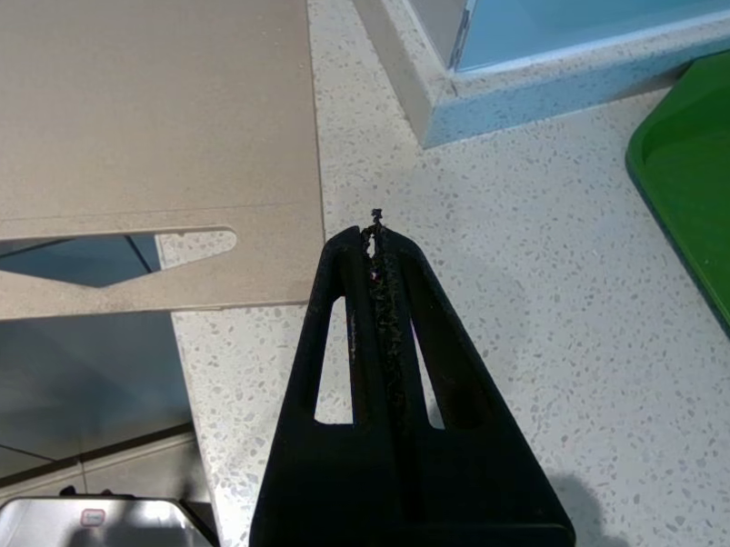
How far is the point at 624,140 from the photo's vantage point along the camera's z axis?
406 millimetres

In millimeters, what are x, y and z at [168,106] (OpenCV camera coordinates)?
(-133, -113, 385)

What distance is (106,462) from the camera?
1.163 meters

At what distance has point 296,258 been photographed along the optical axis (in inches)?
13.80

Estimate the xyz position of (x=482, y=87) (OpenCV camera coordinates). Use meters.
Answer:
(0.069, -0.112, 0.358)

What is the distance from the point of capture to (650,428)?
1.094 feet

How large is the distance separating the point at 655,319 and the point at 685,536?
117 millimetres

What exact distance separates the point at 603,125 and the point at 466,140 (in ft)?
0.311

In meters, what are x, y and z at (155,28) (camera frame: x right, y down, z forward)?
(-0.152, -0.177, 0.410)

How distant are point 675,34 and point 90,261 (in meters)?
0.395

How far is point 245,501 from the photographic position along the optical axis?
0.940 ft

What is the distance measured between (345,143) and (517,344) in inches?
6.60

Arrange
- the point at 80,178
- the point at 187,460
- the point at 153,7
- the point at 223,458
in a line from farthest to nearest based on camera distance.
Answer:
1. the point at 187,460
2. the point at 153,7
3. the point at 80,178
4. the point at 223,458

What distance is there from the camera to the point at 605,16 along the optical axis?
0.355m

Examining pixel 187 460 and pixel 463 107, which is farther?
pixel 187 460

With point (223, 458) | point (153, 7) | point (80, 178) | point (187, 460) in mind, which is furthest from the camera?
point (187, 460)

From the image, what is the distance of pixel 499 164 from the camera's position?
391mm

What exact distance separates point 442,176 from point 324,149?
0.079m

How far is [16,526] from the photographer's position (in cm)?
85.9

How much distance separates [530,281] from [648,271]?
0.074 meters

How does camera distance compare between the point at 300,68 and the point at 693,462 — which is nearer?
the point at 693,462

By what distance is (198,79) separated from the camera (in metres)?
0.396
